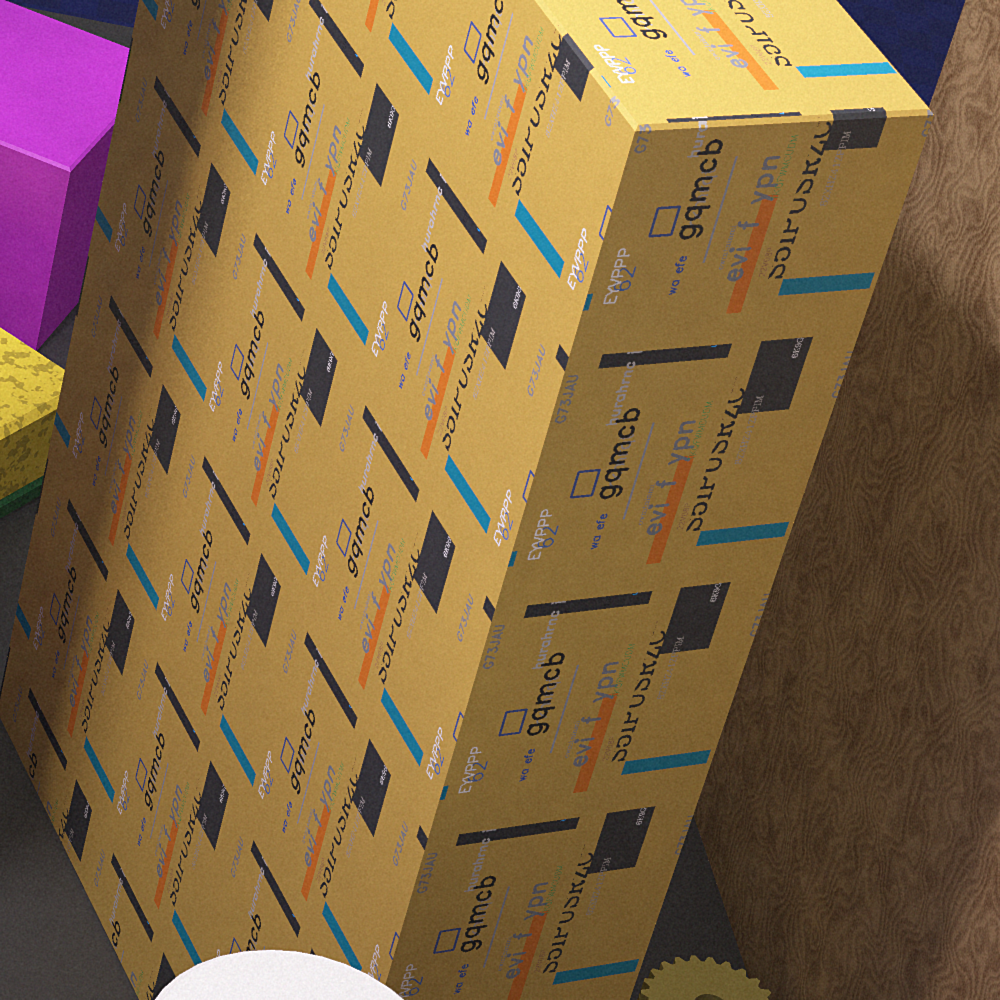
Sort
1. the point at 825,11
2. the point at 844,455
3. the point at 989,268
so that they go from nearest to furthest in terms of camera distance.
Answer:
1. the point at 825,11
2. the point at 989,268
3. the point at 844,455

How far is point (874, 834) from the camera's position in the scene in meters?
0.895

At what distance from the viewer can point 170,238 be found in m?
0.855

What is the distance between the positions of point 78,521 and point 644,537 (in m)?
0.216

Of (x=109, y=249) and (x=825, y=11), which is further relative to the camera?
(x=109, y=249)

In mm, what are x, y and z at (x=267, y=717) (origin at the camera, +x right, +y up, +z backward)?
(-48, -45, -832)

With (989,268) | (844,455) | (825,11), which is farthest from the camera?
(844,455)

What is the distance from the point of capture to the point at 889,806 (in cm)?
88.7

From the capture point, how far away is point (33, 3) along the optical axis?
2.478 metres

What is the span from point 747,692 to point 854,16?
5.827 feet

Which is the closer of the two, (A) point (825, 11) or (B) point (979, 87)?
(A) point (825, 11)

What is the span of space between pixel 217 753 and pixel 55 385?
20.3 cm

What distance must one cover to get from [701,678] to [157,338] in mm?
162

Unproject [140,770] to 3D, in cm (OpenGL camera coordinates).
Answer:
(-8.0, -6.0, -89.8)

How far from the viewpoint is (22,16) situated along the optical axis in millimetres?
1116

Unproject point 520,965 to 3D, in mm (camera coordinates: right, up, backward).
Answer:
(4, -93, -807)

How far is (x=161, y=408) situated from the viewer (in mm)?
868

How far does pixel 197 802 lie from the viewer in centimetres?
87.0

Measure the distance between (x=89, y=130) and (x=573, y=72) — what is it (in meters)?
0.407

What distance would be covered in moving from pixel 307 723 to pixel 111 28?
473 mm

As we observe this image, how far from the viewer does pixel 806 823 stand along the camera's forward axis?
3.065ft

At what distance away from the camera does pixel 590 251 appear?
2.269ft
